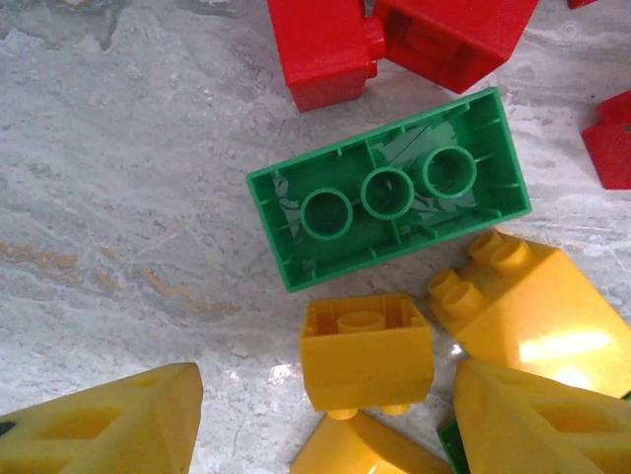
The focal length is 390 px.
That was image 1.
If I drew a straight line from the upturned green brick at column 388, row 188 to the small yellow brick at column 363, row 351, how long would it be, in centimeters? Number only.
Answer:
4.5
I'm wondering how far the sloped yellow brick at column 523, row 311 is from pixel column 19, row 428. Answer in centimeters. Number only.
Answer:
10.4
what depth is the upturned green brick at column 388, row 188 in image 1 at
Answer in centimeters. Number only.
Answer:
10.9
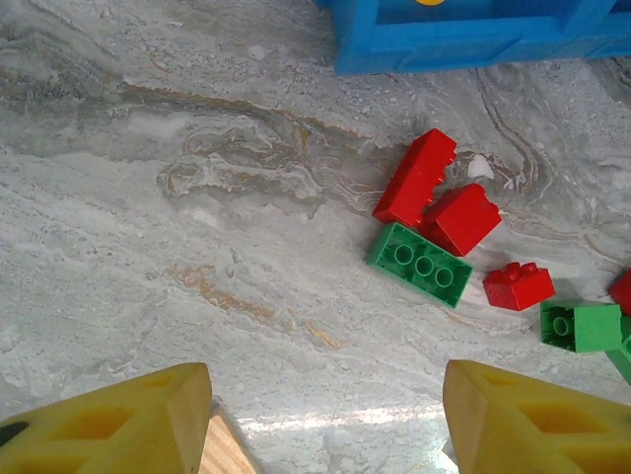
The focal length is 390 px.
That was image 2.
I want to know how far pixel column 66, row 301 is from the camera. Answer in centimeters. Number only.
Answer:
22.9
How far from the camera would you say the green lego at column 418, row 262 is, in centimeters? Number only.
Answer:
25.5
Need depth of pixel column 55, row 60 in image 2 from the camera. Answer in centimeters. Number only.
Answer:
23.3
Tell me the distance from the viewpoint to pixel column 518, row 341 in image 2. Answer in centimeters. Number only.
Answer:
28.9
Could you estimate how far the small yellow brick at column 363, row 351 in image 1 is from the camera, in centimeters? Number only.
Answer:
9.2
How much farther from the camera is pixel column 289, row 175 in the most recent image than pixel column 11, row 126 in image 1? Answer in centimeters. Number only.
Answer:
14.0
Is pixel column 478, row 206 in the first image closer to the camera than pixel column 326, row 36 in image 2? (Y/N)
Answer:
Y
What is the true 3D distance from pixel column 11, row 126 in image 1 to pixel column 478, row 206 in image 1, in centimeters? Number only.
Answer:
14.5
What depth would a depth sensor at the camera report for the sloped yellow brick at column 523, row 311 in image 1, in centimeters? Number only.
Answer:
9.4
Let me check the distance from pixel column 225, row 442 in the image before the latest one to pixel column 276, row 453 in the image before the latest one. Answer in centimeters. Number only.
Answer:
1.7
